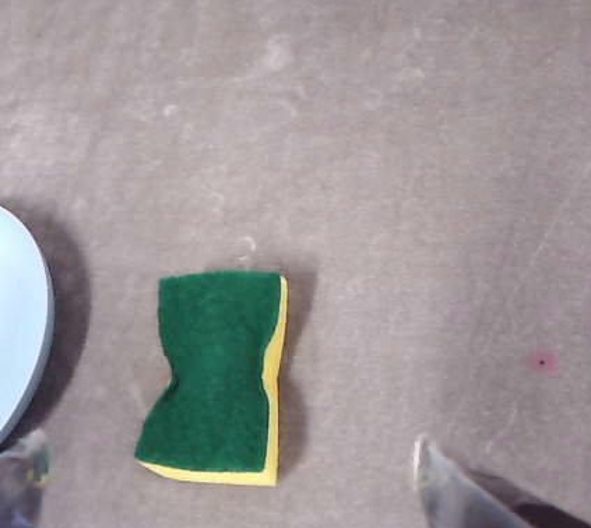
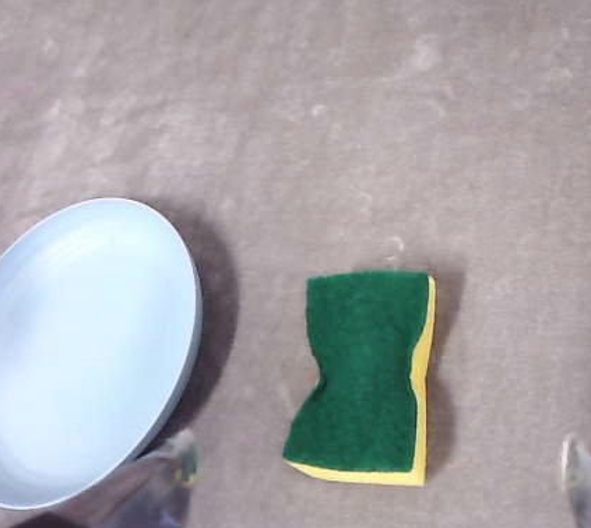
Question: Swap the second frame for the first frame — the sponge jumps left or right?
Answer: left

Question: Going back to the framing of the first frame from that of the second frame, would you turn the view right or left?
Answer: right

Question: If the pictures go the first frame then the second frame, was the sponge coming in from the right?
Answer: no

